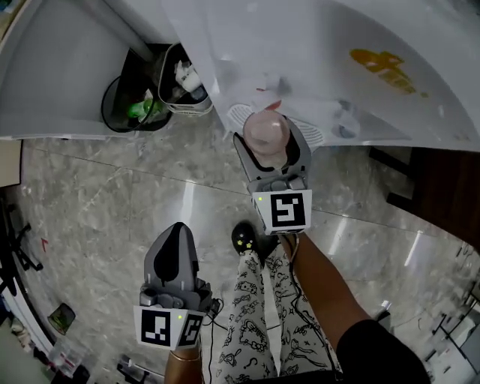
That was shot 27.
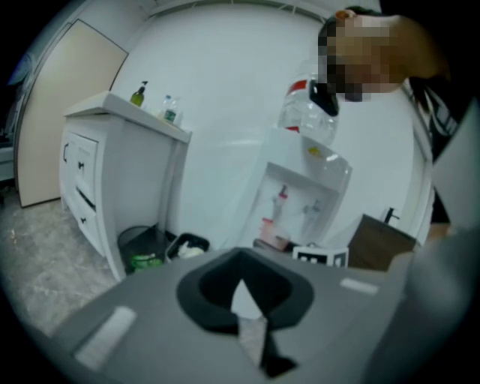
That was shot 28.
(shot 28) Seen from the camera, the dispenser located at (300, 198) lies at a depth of 33.4 cm.
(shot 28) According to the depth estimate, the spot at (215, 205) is 70.4 cm from the camera.
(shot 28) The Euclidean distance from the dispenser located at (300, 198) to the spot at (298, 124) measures 27.3 cm.
